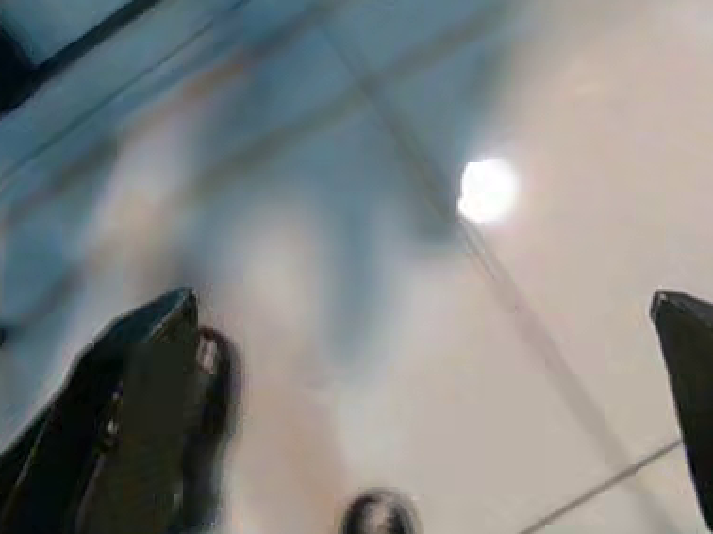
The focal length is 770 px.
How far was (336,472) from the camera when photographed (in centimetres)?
66.6

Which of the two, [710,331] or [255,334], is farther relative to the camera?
[255,334]

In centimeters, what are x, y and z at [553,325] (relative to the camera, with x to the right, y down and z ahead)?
(16.5, 4.8, 63.7)

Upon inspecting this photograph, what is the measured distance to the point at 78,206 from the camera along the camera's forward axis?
79.6 cm

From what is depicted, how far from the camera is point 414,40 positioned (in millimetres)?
723

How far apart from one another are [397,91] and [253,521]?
41.1cm

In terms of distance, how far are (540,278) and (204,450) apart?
0.325 m

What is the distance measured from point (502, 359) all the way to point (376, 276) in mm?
134

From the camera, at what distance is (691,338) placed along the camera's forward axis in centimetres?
10.2

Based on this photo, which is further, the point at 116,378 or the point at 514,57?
the point at 514,57

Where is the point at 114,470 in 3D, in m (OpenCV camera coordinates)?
(-0.025, 0.021, 0.079)

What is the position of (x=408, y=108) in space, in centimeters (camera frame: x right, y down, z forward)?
(5.0, -15.1, 71.0)

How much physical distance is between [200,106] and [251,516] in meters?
0.401

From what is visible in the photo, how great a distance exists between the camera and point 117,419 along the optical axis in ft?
0.265

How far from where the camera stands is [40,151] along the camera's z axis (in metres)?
0.813

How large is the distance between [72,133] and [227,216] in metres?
0.204

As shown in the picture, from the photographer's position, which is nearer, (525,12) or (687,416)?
(687,416)

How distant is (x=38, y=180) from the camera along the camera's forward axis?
2.652ft

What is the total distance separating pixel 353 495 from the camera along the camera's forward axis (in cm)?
66.0

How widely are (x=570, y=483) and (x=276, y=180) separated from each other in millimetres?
381

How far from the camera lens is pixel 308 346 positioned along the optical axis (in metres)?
0.697
